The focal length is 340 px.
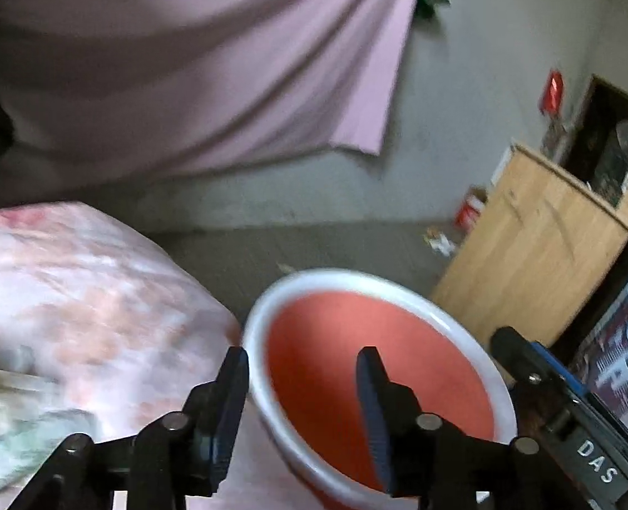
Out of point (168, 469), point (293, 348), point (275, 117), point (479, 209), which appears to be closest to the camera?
point (168, 469)

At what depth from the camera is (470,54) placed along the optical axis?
1.405 meters

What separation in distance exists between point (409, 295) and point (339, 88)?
3.145ft

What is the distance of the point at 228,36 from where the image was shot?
79.9 centimetres

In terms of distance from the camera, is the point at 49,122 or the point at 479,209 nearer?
the point at 49,122

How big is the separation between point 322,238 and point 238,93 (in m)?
0.766

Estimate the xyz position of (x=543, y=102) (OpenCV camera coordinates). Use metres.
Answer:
(1.899, -1.277, 2.146)

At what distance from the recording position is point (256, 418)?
195 millimetres

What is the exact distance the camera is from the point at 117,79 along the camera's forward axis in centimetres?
69.0

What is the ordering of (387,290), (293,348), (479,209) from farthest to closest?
(479,209) → (387,290) → (293,348)

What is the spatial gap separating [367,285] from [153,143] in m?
0.786

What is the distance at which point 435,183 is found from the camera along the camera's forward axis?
1.924m

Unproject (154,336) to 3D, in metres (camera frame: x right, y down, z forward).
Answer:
(-0.099, 0.050, 0.192)

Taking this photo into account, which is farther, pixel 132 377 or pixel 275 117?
pixel 275 117

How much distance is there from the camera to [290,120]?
108.4 cm

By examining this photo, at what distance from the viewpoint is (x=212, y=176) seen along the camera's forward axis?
3.652 feet

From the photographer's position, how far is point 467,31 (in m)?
1.296

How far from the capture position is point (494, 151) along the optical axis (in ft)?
6.988

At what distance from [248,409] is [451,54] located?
1718mm

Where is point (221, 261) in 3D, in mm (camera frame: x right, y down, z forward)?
(-322, 22, 1167)

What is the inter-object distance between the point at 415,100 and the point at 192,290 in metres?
1.483

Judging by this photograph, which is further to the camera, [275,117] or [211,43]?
[275,117]

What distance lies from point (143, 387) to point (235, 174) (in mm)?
1085
